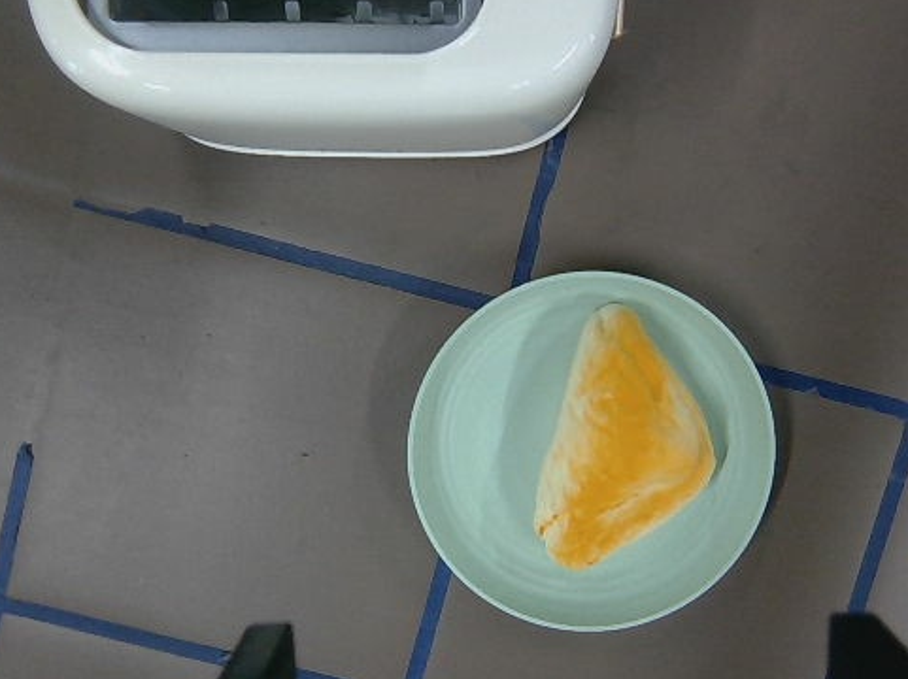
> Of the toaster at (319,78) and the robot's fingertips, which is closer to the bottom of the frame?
the robot's fingertips
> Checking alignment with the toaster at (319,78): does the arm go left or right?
left
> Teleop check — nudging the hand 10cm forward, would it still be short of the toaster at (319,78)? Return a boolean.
true
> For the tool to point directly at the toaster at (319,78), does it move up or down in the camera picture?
up
